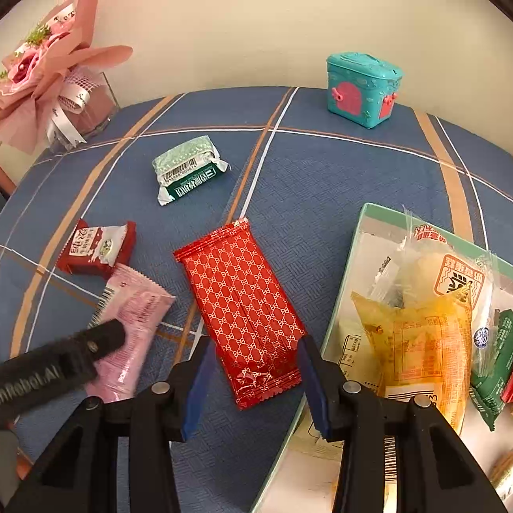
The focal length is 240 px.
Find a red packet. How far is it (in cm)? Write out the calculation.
Location: (242, 304)
Opposite edges: (207, 329), (286, 295)
Size in pixels = sqrt((286 - 207)^2 + (329 - 295)^2) = 86 px
Actual size ≈ 5.5 cm
Distance = focal length * actual size / size in pixels = 240 * 5.5 / 86 = 15.3 cm
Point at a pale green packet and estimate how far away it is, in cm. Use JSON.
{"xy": [187, 174], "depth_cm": 19.7}
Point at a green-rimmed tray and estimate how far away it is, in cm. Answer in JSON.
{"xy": [345, 276], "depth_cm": 13.2}
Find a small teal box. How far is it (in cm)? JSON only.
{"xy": [363, 91], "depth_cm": 19.1}
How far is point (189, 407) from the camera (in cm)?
7.2
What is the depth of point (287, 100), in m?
0.27
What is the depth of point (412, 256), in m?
0.12
